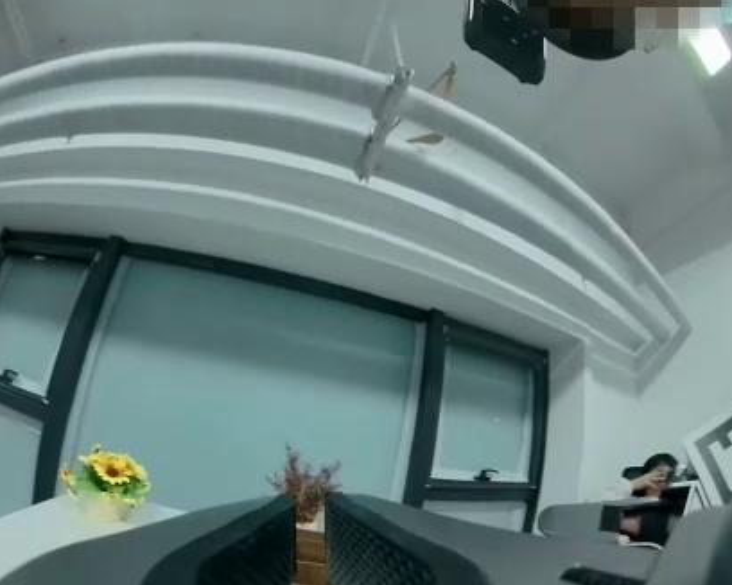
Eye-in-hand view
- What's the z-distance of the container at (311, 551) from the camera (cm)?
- Approximately 37.4 cm.
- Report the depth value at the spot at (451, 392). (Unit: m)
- It's roughly 1.373 m from the lens.
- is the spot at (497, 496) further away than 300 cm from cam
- No
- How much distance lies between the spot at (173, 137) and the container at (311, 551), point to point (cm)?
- 137.7 cm or so.
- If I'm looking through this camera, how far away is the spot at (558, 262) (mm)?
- About 1380 mm.
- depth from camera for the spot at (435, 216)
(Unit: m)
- 1.196 m, roughly.
